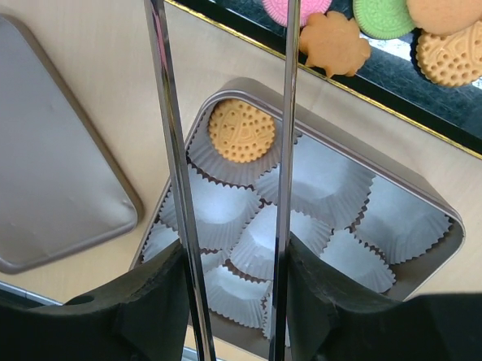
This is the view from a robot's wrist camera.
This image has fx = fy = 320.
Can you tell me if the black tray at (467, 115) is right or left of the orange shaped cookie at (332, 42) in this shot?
Right
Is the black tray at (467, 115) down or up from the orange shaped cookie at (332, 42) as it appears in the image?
Down
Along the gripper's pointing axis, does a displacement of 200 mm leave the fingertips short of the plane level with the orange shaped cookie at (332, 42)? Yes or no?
No
